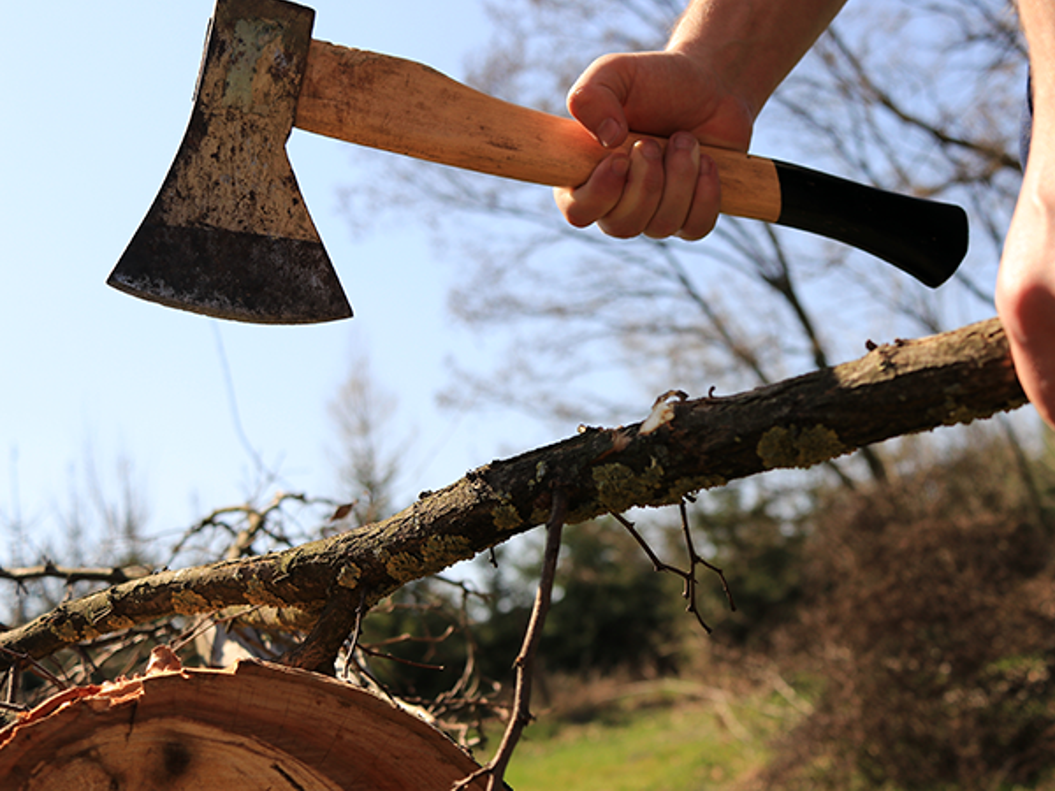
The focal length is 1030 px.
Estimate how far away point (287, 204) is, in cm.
48.0
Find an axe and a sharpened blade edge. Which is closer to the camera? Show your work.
Axe: at (417, 115), depth: about 50.9 cm
Sharpened blade edge: at (232, 275), depth: about 45.9 cm
Comparison: 45.9 < 50.9
Answer: sharpened blade edge
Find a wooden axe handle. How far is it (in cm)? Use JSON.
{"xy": [570, 157], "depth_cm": 54.3}
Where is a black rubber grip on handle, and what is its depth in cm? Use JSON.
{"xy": [876, 222], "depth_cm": 58.0}
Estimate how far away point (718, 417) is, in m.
0.357
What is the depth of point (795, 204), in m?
0.574
